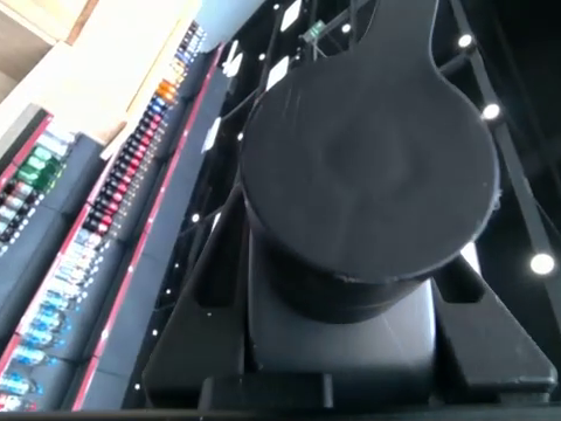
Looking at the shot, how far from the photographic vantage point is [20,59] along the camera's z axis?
2.469ft

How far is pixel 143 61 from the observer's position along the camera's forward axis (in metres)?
1.048

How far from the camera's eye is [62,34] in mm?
719

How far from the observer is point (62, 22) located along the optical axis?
700mm

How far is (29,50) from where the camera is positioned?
73.7cm

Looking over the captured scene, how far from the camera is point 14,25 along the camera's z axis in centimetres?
69.9

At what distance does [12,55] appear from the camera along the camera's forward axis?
0.746 m

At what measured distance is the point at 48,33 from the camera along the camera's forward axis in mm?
715
